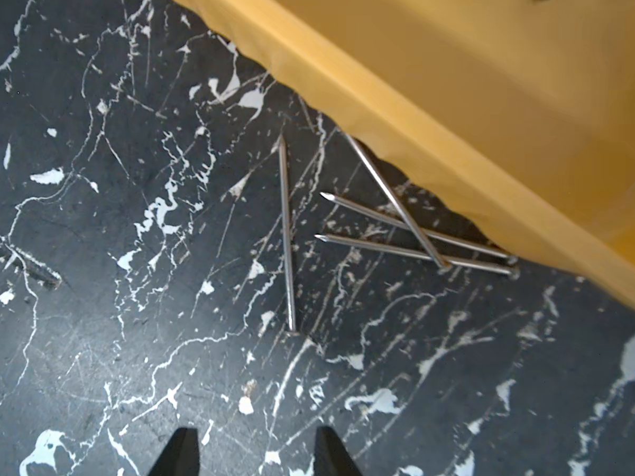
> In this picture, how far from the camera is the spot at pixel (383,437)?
Somewhere near 15.2 cm.
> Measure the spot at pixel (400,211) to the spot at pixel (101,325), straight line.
That's roughly 13.2 cm.
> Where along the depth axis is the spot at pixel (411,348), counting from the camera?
Roughly 15.2 cm.
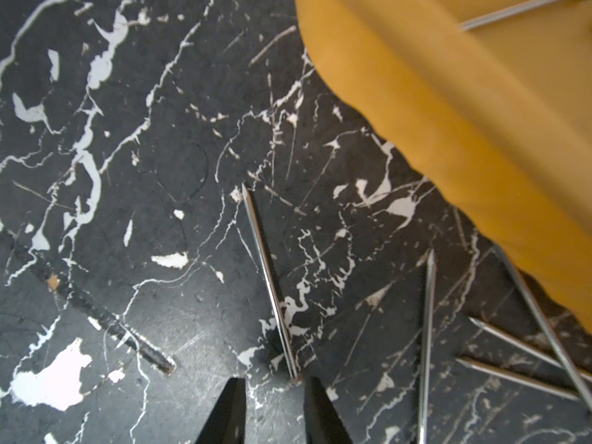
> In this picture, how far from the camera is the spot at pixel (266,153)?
Somewhere near 10.9 cm.
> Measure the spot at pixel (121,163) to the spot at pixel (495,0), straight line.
That's roughly 14.8 cm.
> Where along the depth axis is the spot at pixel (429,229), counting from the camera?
Roughly 10.9 cm.
